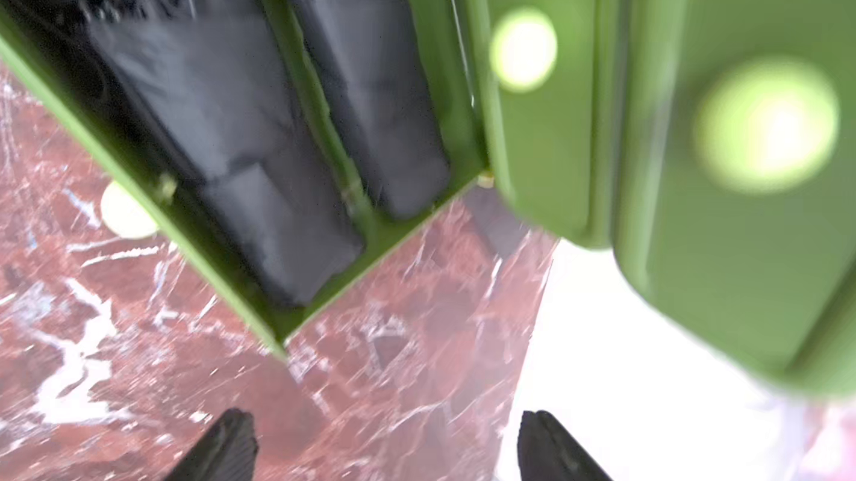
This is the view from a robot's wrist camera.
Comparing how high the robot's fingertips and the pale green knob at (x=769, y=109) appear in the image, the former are lower.
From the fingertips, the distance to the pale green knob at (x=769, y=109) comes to 10 centimetres.
